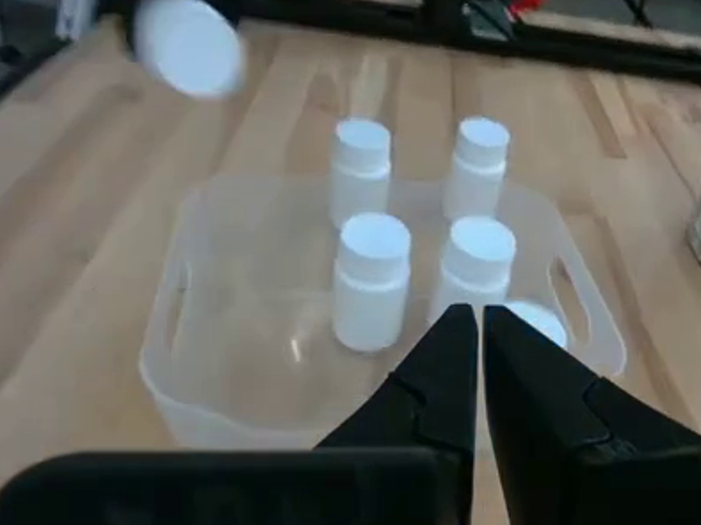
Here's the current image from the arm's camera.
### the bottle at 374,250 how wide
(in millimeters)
36 mm

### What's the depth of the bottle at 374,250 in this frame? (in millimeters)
286 mm

